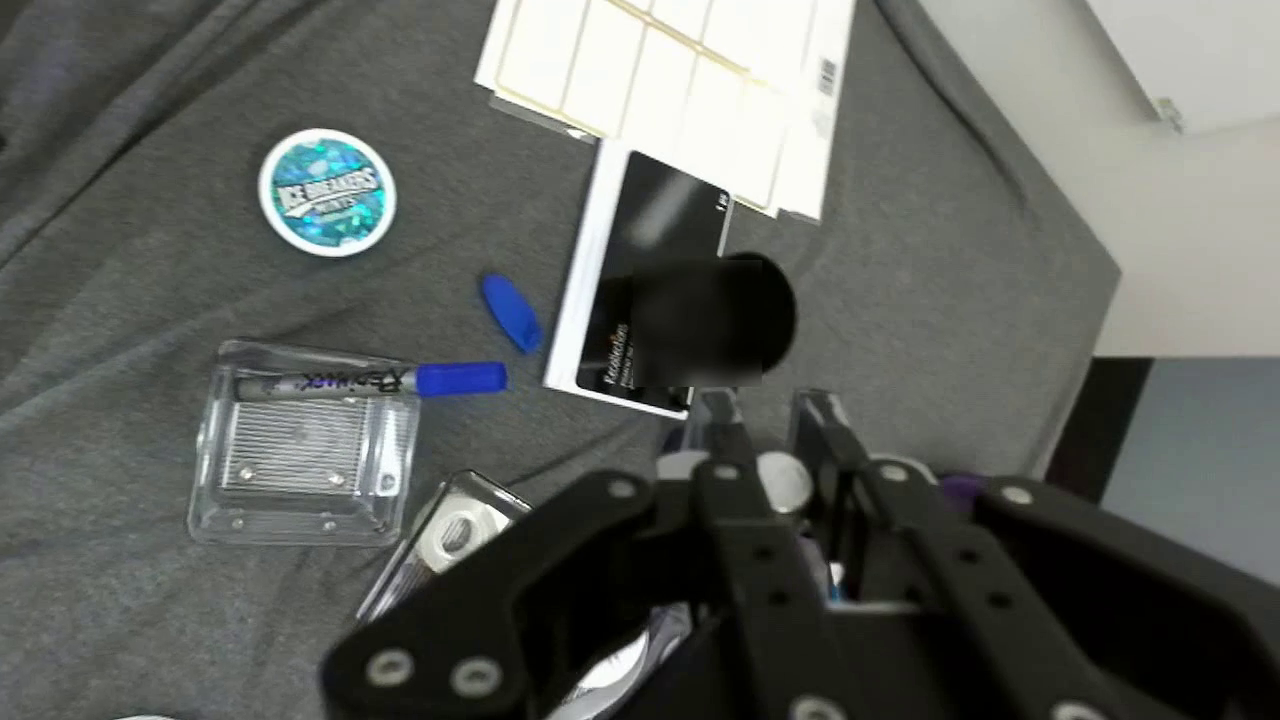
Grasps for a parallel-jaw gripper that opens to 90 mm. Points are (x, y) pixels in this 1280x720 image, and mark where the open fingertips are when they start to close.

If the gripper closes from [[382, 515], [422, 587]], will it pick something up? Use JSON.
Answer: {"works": false, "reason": "slips"}

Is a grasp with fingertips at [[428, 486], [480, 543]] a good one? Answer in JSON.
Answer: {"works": true}

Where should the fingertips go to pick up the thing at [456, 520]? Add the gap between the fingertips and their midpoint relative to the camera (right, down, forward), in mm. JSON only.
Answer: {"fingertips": [[428, 486], [470, 554]], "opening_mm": 58, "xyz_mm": [-130, 107, 501]}

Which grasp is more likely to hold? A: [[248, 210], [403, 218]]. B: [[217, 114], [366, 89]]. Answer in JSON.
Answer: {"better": "A", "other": "misses"}

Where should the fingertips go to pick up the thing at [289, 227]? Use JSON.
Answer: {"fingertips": [[257, 150], [392, 236]]}

